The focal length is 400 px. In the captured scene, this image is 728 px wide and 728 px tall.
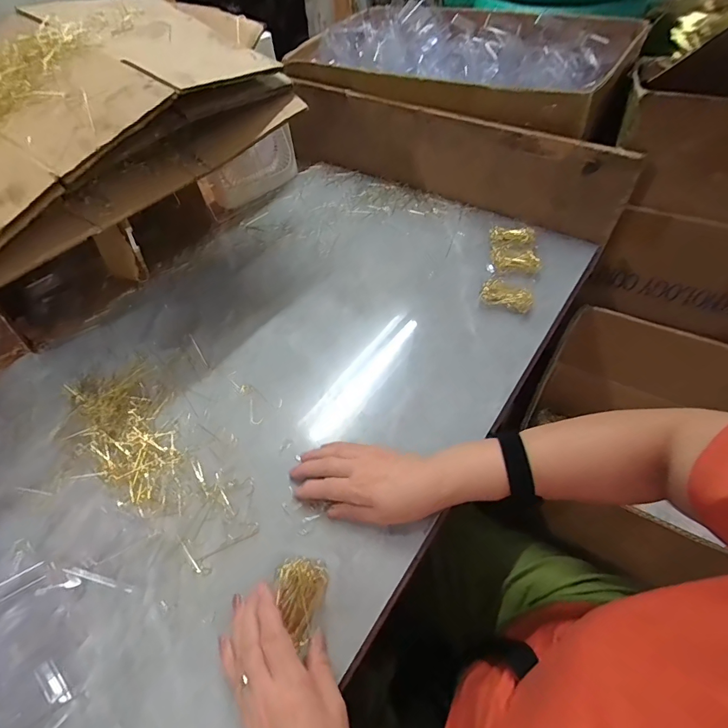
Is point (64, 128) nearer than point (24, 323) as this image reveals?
Yes

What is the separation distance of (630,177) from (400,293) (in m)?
0.373

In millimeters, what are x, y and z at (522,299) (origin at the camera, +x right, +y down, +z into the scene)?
(231, -94, 586)

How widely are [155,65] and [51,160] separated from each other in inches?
7.23

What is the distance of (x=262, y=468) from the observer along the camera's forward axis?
0.452 meters

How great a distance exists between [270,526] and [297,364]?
0.689 ft

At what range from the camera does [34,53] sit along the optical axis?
18.97 inches

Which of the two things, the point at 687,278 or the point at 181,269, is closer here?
the point at 181,269

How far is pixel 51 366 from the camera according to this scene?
0.580 metres

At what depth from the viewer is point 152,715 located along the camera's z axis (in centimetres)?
32.8

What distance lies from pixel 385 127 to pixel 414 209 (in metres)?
0.183

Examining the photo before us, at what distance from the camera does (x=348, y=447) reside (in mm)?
436

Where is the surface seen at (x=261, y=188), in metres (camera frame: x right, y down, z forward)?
(-0.217, -0.372, 0.857)

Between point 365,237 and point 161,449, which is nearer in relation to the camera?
point 161,449

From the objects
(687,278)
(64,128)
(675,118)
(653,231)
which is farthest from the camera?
(687,278)

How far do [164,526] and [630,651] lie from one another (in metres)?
0.410

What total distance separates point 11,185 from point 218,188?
46.8 centimetres

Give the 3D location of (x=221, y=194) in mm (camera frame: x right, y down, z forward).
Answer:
(-297, -352, 840)

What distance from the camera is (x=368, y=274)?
670mm

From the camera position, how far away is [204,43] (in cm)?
57.5

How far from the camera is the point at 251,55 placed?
0.561 meters

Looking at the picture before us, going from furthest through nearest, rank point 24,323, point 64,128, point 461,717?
1. point 24,323
2. point 64,128
3. point 461,717

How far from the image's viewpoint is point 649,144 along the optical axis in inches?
23.80
